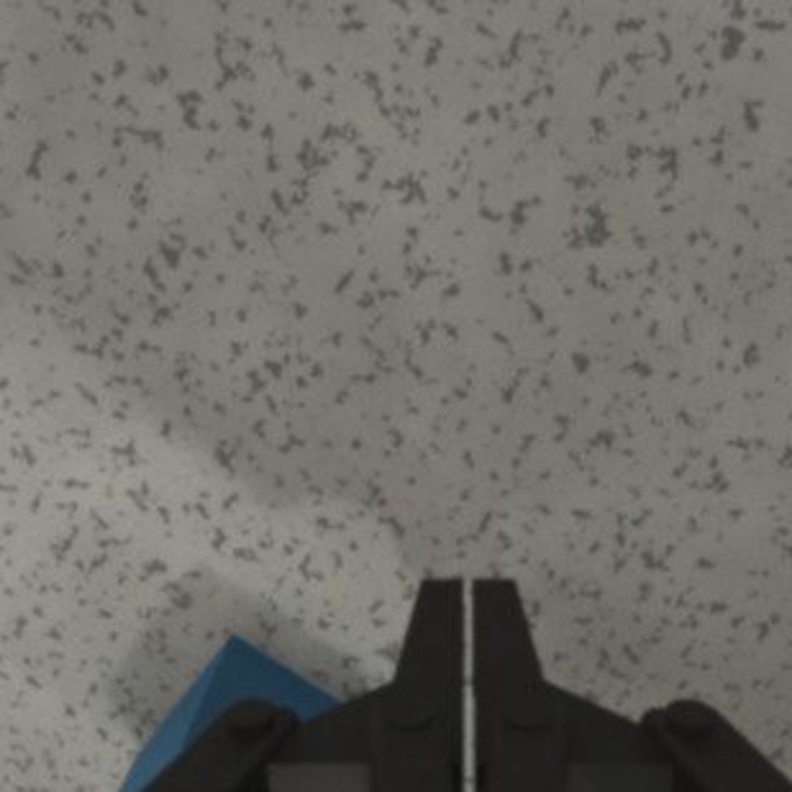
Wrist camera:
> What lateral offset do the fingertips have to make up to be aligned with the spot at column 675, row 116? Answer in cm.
right 2.4
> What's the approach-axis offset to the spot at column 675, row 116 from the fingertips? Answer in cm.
1.2
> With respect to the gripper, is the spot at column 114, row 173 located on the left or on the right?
left
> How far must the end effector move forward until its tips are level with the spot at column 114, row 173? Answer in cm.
1.2
